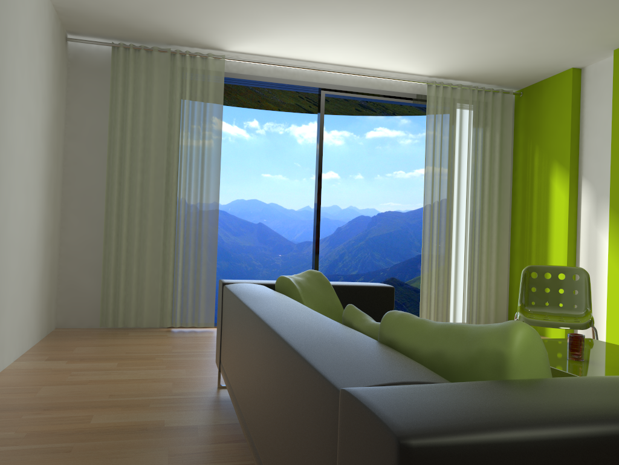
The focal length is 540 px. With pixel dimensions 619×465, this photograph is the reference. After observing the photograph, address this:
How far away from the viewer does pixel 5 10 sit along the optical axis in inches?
121

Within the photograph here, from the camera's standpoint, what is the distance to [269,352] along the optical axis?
1.51 meters

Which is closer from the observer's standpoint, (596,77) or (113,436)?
(113,436)

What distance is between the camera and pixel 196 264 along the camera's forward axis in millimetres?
5041

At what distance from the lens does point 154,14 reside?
430 cm

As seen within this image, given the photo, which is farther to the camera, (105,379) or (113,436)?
(105,379)

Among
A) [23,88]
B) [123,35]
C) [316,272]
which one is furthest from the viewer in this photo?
[123,35]

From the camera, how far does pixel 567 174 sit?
17.0ft

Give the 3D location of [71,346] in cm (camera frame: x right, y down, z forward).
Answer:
(-181, 87, 407)

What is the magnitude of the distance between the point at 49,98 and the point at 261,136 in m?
7.51

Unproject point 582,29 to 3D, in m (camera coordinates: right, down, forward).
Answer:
(2.18, -1.62, 4.29)

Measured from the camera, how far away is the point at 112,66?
4860 mm

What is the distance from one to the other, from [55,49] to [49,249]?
1.64 metres

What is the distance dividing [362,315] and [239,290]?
3.23ft

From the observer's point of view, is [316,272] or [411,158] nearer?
[316,272]

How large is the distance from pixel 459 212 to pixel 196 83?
2.99 metres

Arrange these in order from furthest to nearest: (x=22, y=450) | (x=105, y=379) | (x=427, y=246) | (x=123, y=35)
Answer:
(x=427, y=246), (x=123, y=35), (x=105, y=379), (x=22, y=450)

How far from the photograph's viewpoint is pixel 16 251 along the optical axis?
350 cm

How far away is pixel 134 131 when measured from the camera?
193 inches

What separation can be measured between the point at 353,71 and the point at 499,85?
164 cm

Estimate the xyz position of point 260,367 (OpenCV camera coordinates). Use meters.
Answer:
(-0.15, 0.41, 1.65)

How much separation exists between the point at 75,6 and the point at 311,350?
4.07 metres

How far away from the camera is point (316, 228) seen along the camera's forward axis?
5476 mm
